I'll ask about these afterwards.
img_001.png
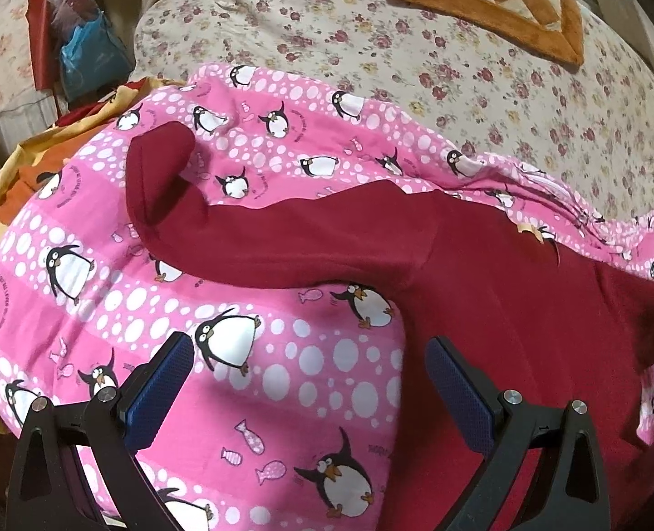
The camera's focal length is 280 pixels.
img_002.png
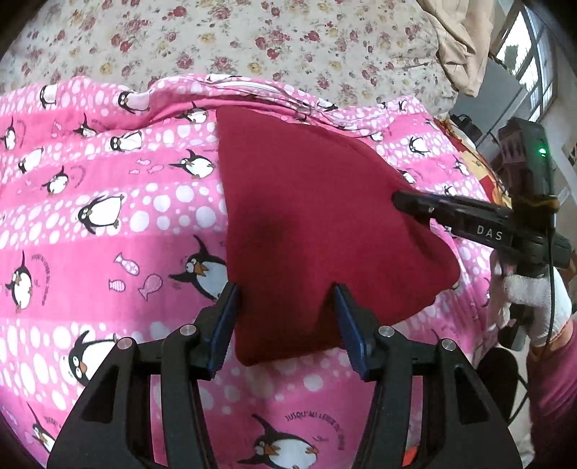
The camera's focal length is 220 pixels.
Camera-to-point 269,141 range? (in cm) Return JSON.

{"estimate_cm": 19.8}

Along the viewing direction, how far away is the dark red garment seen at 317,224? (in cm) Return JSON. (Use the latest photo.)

{"estimate_cm": 15.2}

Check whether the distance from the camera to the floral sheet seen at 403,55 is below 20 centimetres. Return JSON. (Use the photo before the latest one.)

{"estimate": false}

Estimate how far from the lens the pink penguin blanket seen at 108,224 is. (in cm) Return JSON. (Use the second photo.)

{"estimate_cm": 14.9}

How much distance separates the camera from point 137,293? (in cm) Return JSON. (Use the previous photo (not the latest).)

{"estimate_cm": 21.6}

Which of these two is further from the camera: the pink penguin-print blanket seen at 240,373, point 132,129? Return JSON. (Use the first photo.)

{"estimate": "point 132,129"}

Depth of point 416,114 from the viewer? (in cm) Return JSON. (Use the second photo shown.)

{"estimate_cm": 43.3}

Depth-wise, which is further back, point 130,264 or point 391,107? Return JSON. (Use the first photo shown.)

{"estimate": "point 391,107"}

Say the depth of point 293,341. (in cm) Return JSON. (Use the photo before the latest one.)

{"estimate_cm": 19.5}

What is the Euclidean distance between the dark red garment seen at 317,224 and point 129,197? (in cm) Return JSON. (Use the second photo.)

{"estimate_cm": 17.7}

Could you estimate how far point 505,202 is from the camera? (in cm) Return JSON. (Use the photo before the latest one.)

{"estimate_cm": 37.2}

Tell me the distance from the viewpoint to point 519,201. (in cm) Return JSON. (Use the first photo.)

{"estimate_cm": 36.9}

